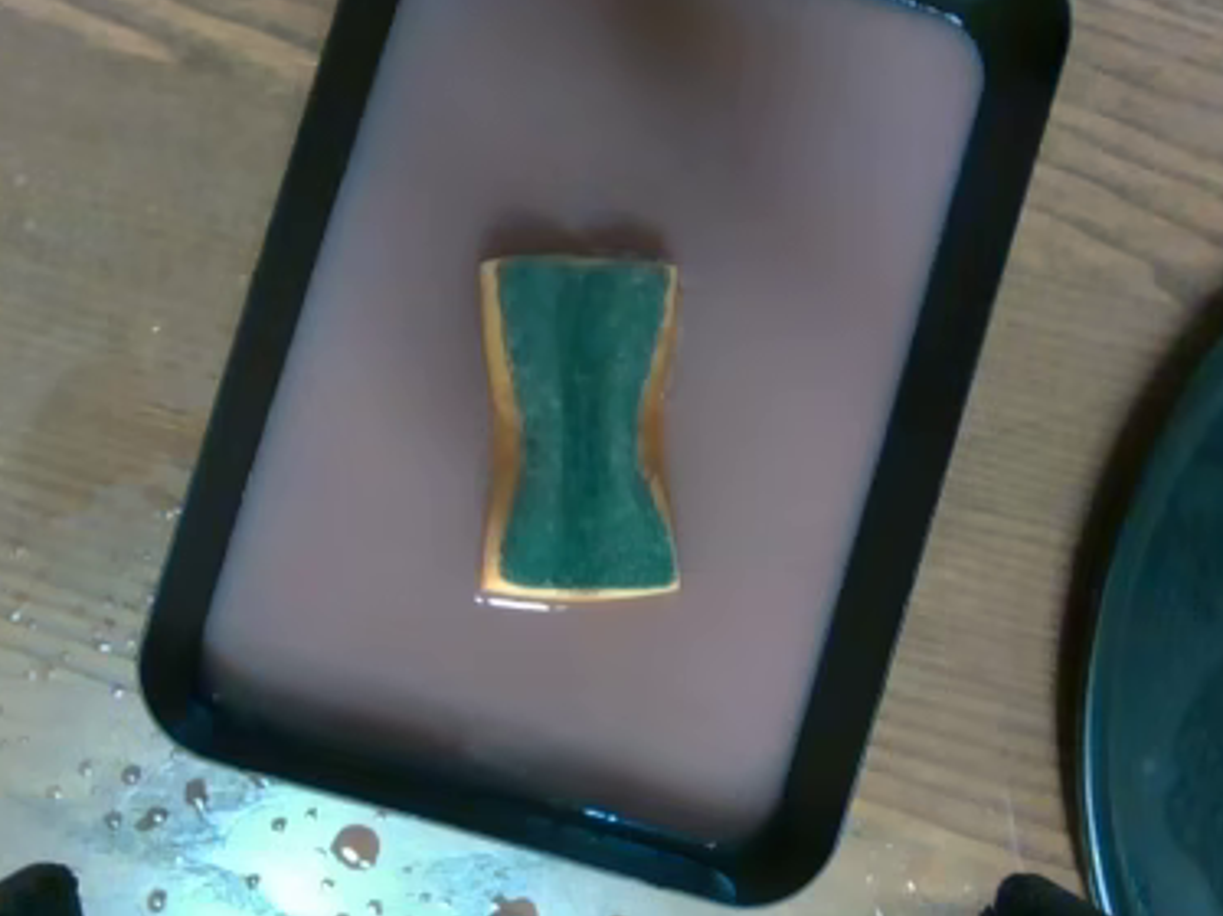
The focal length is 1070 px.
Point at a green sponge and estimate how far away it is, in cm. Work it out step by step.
Location: (580, 315)
Endpoints: (580, 260), (580, 600)
Span in pixels = 600 - 260 = 340 px
Physical span ≈ 9.1 cm
Distance = focal length × physical span / span in pixels = 1070 × 9.1 / 340 = 28.6 cm
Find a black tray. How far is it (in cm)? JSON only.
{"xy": [544, 826], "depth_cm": 30.9}
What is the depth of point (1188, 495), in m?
0.323
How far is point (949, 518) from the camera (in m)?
0.323
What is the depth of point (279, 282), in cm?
30.2
